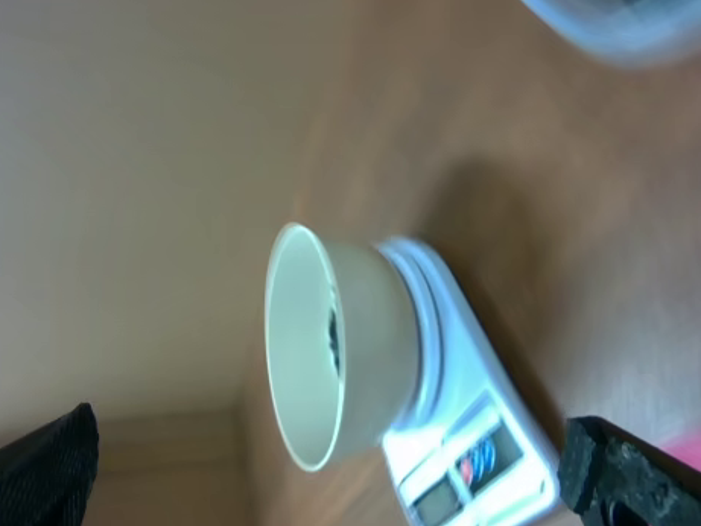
- Between point column 120, row 91 and point column 218, row 389, which is further from where the shot was taken?
- Point column 218, row 389.
- How far does the camera sit from point column 84, row 128 in inches?
- 20.5 inches.
- How much extra distance from the camera does point column 485, row 60 have compared with point column 640, row 423 in inches?
- 3.5 inches.
- Which is nearer in depth, point column 187, row 195 or point column 685, row 361?
- Point column 685, row 361.
